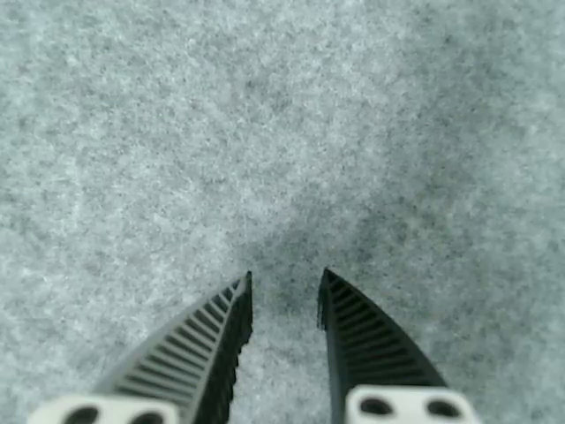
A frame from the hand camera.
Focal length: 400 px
Relative to the camera, pixel column 485, row 103 sits at a depth of 13 centimeters.
Pixel column 331, row 213 appears at a camera distance of 13 centimeters.
The camera sees pixel column 417, row 279 at a depth of 14 centimeters.
